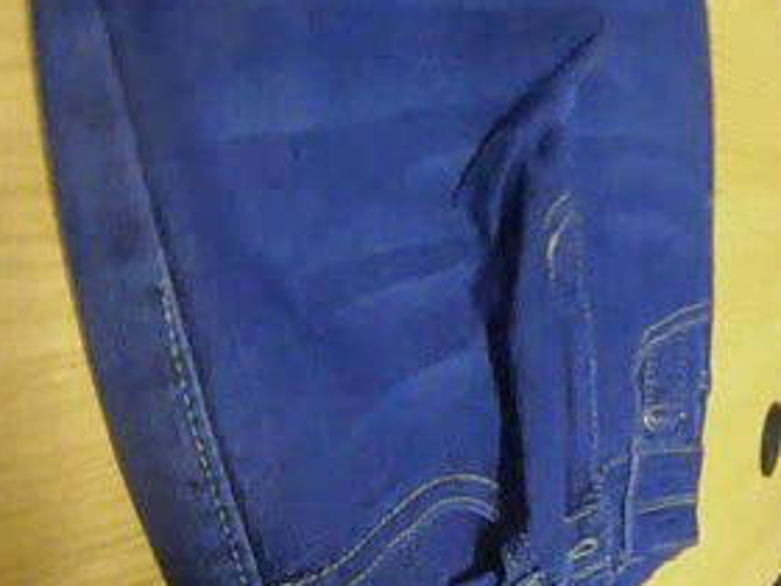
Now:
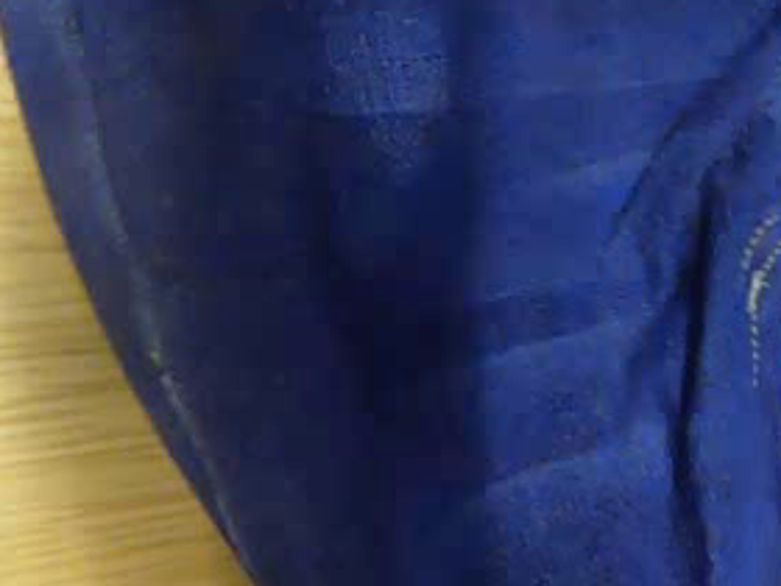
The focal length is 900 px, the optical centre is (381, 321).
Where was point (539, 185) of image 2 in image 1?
[408, 169]
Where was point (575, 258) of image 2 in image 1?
[433, 220]
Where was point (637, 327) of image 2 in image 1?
[474, 271]
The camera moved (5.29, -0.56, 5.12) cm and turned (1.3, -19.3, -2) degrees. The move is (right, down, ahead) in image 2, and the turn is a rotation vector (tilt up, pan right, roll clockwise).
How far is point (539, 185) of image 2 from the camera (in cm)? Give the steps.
In image 1: (408, 169)
Lens distortion: too large to triangulate
Estimated depth ~ 15.9 cm
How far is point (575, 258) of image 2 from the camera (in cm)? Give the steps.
In image 1: (433, 220)
Lens distortion: too large to triangulate
Estimated depth ~ 16.3 cm
